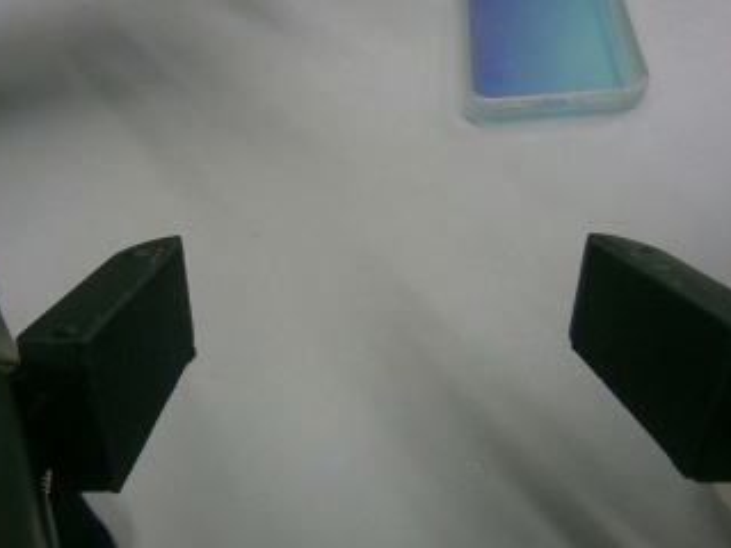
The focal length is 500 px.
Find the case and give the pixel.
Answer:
[553, 51]

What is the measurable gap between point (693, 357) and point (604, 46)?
0.678ft

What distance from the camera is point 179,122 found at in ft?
0.855

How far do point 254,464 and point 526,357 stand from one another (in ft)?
0.302

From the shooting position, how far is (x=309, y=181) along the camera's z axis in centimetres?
21.8

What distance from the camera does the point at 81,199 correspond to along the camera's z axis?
0.794 feet

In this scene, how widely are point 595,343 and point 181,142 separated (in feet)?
0.740

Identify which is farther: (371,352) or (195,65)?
(195,65)

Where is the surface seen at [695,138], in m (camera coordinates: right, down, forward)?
(0.125, -0.052, 0.192)

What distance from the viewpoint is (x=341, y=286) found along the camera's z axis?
186 millimetres

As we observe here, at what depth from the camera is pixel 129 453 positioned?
7.7 cm

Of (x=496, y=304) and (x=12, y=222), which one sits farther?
(x=12, y=222)

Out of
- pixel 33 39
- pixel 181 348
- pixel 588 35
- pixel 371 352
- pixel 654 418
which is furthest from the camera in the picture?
pixel 33 39

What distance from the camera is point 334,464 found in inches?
5.95

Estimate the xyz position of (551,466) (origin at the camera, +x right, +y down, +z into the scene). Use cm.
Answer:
(5.2, 5.4, 14.0)

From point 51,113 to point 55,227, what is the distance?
0.332 feet

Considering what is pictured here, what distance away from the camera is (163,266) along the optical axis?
9.1cm

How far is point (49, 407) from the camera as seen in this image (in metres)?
0.068
